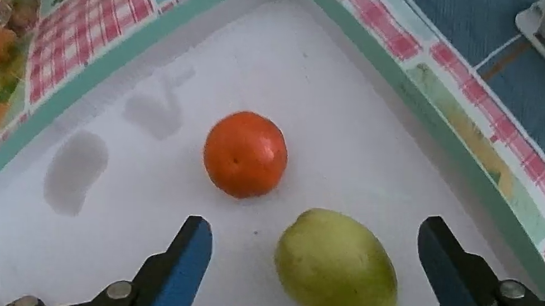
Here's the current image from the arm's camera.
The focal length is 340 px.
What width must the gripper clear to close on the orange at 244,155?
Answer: I'd put it at 3.4 cm.
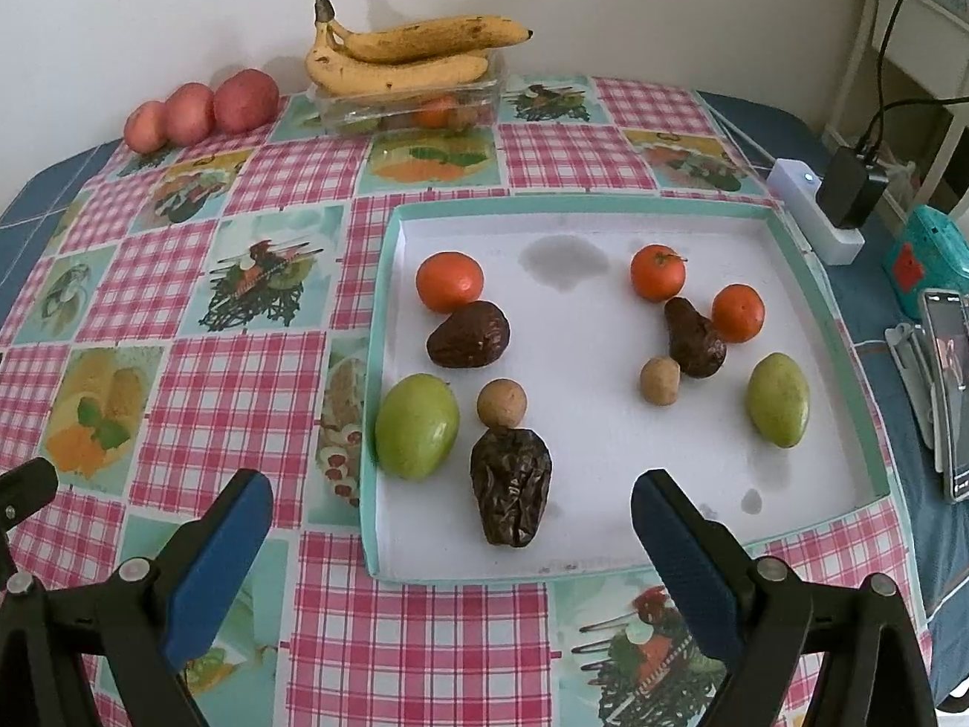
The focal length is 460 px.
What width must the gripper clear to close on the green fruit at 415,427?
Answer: I'd put it at 3.8 cm.
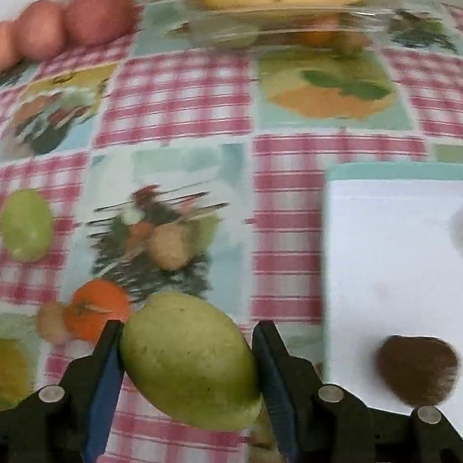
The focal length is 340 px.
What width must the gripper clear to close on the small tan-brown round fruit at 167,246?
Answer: I'd put it at 2.2 cm.
